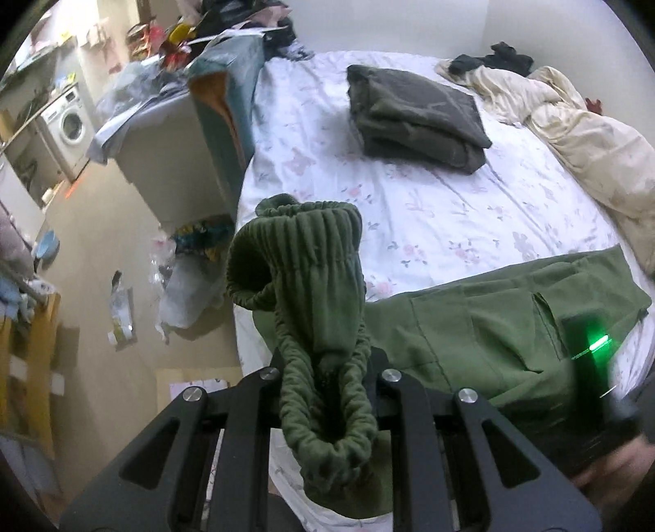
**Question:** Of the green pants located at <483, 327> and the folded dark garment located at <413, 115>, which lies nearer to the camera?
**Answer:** The green pants.

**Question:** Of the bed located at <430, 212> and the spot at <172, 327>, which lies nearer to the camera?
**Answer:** The bed located at <430, 212>.

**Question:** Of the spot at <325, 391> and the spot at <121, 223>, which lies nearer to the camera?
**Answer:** The spot at <325, 391>.

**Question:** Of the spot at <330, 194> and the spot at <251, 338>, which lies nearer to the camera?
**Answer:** The spot at <251, 338>.

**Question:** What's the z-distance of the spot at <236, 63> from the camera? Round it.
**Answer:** 0.27 meters.

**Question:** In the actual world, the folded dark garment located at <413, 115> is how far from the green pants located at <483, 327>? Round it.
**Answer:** 0.35 meters.

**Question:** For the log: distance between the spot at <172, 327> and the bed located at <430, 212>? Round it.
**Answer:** 0.81 meters.

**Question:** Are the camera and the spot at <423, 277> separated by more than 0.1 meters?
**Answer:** Yep.

